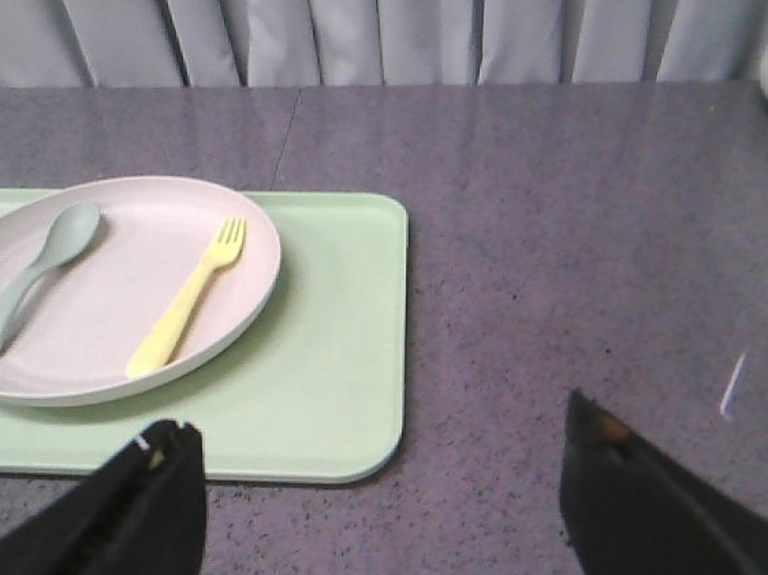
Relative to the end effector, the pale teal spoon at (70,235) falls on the left.
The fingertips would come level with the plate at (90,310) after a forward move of 31.1 centimeters.
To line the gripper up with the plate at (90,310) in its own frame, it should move 18.6 centimeters to the left and 10.6 centimeters down.
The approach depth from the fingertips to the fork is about 35.8 centimeters.
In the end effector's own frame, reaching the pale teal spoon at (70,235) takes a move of 22.1 centimeters to the left, 7.4 centimeters down and 37.5 centimeters forward.
